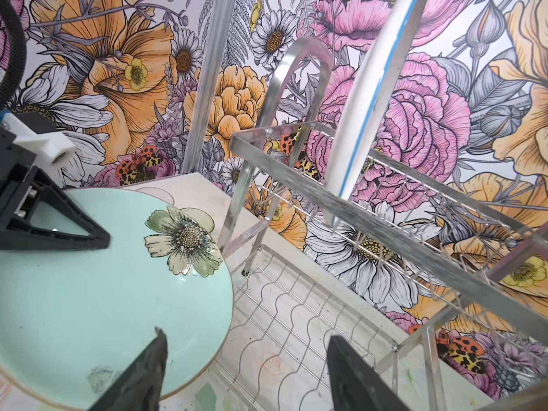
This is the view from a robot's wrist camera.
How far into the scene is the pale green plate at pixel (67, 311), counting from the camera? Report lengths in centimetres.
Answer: 16.7 centimetres
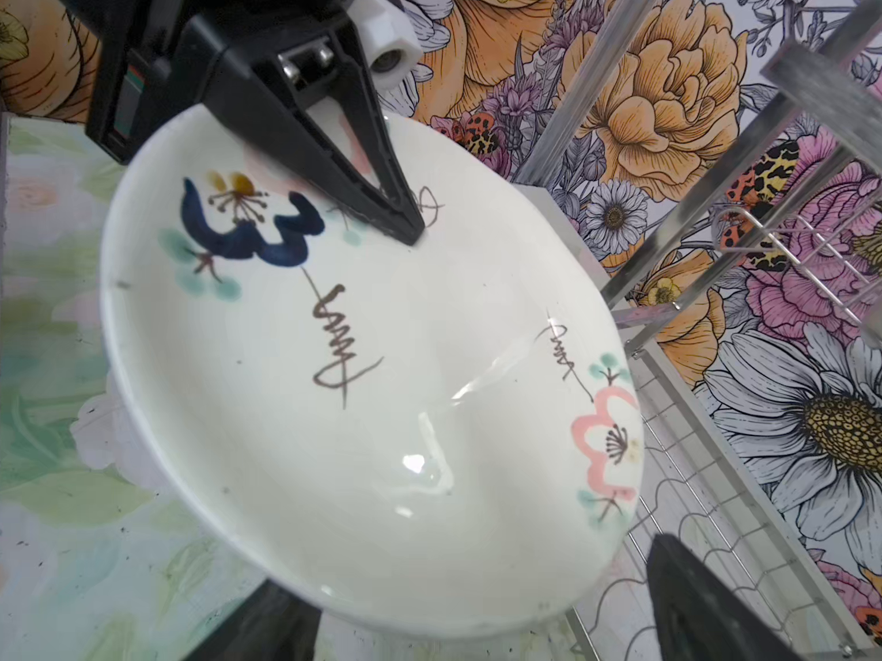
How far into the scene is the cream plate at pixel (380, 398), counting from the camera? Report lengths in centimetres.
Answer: 12.7 centimetres
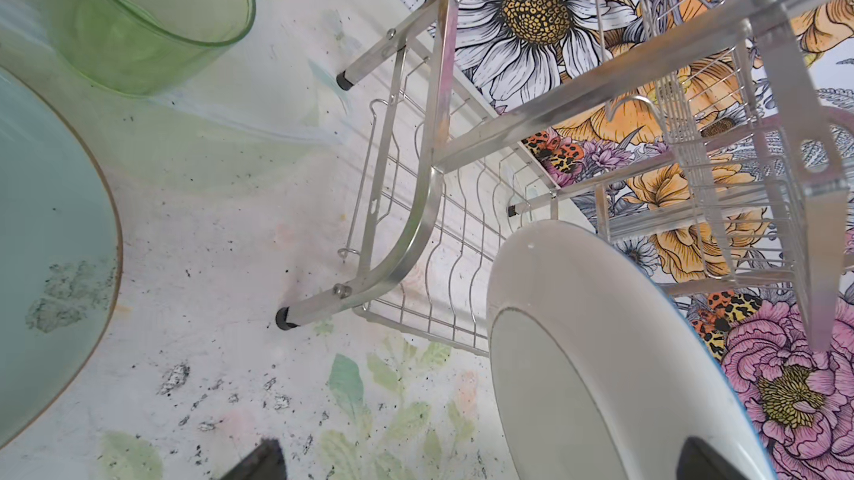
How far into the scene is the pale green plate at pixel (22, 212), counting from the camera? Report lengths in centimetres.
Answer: 19.4 centimetres
